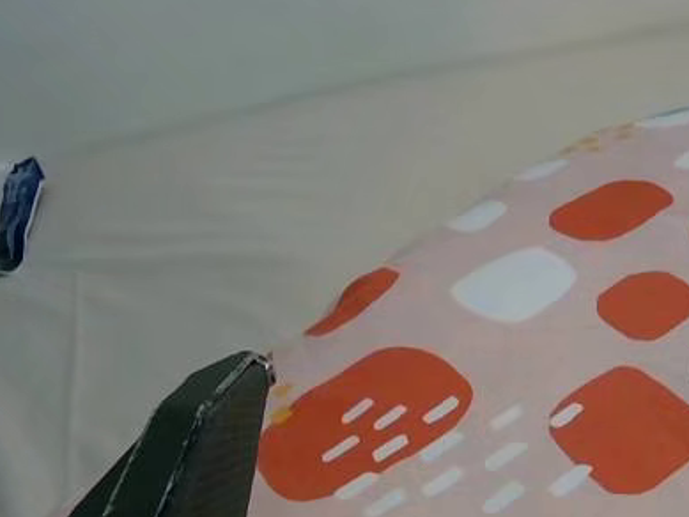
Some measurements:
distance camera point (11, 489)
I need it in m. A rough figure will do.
0.54 m
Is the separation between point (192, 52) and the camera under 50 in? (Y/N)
Y
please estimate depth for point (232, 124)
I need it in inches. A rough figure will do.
34 in
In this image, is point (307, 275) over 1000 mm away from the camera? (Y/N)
N
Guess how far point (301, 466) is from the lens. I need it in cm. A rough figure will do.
29 cm
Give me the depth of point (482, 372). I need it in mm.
300 mm
